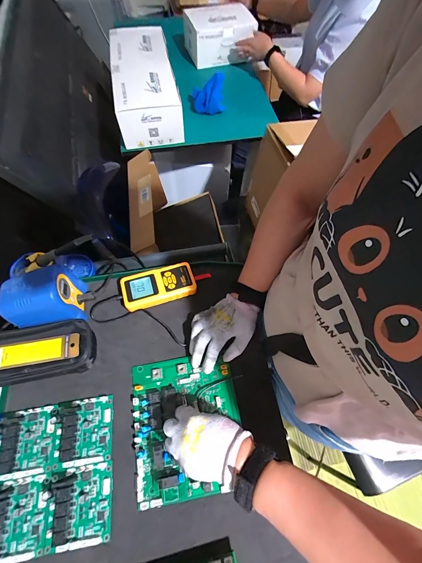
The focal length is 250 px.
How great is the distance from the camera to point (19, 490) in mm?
369

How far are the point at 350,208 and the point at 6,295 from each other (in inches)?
19.81

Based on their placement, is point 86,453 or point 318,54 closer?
point 86,453

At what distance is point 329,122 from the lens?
0.924ft

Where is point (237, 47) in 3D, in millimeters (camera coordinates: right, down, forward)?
(102, -888, 950)

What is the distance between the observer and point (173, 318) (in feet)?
1.64

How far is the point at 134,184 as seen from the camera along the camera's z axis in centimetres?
71.2

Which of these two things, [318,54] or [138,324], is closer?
[138,324]

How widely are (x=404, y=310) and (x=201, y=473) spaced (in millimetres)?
302

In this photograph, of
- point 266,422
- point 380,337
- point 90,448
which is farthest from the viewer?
point 266,422

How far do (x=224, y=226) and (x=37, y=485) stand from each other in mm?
975

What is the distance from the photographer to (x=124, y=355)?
47.4cm

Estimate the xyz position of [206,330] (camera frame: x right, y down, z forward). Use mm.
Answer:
(-8, 86, 438)

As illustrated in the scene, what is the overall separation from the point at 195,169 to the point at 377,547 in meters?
1.17

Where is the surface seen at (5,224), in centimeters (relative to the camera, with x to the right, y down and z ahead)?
(-77.3, -21.6, 94.4)

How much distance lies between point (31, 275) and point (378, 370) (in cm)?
50.3

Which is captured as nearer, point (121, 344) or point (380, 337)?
point (380, 337)

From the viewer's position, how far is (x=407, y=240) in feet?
0.58

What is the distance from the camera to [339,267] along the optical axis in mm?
223

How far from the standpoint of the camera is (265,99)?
990 mm

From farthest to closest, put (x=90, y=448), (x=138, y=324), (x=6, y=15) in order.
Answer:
(x=6, y=15) → (x=138, y=324) → (x=90, y=448)

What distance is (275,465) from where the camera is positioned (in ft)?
0.95

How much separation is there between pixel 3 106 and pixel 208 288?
3.327 ft
